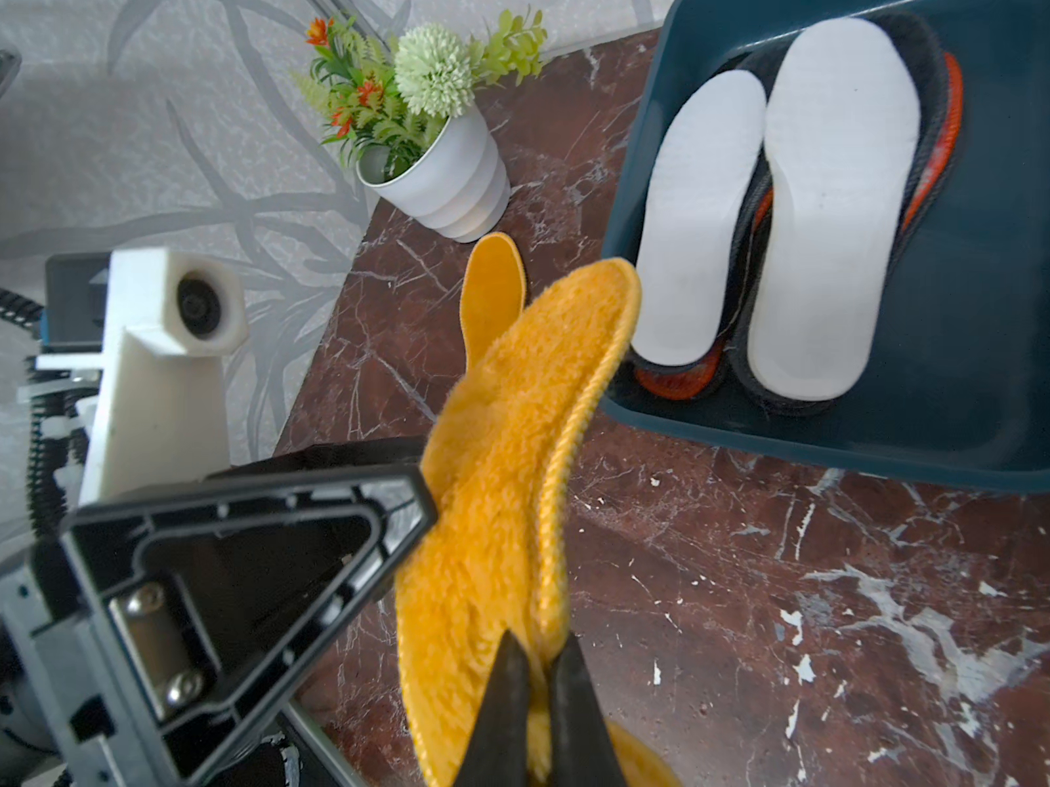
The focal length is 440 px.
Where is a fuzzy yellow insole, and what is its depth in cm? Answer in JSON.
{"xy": [480, 580], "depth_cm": 9.5}
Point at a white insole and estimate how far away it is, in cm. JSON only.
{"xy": [708, 154], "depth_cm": 31.7}
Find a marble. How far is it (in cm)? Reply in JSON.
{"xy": [831, 627], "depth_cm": 24.3}
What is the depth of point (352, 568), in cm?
10.5
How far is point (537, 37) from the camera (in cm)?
37.7
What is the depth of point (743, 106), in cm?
31.9
